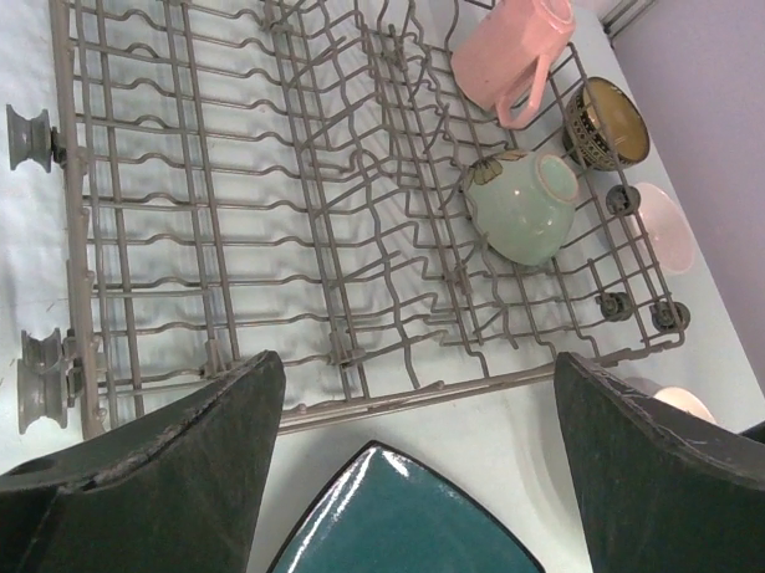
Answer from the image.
Is the pale green bowl at (520,206) more than 20 cm in width? True or false? false
Please compute the straight-line distance between the pale green bowl at (520,206) and the pink mug at (506,51). [centimeters] 15.7 cm
Can you tell how far the dark teal square plate at (402,533) is from the camera? [centimeters] 34.2 cm
distance camera the pink mug at (506,51)
[centimeters] 50.9 cm
